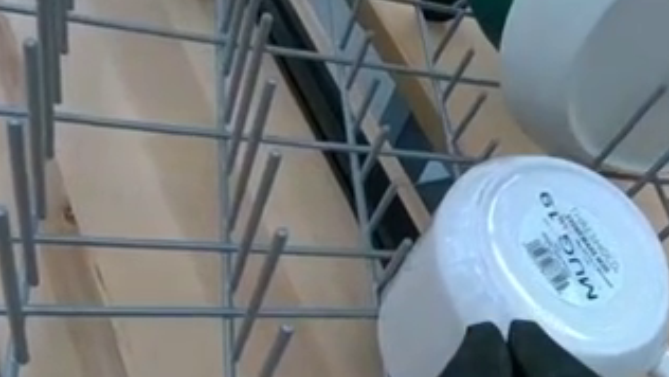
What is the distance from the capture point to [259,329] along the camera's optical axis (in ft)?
1.106

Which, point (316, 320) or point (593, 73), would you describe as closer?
point (593, 73)

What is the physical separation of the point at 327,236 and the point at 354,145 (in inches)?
2.09

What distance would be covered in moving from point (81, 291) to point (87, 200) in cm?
5.1

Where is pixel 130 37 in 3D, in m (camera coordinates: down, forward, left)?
(-0.088, 0.433, 0.117)

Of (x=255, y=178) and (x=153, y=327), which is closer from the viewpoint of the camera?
(x=153, y=327)

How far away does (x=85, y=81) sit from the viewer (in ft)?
1.328

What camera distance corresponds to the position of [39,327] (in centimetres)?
31.4

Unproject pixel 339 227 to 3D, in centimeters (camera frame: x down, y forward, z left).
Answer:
(2.2, 38.7, -0.4)

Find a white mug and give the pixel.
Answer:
(557, 272)

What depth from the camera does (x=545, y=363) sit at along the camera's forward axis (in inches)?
3.31

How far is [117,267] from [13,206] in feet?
0.184

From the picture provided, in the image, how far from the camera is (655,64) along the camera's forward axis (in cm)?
26.0

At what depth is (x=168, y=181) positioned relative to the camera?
1.240ft

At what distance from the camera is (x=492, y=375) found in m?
0.082

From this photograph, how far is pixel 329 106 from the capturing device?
1.399ft

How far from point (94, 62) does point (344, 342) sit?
21.3 centimetres

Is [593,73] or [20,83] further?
[20,83]
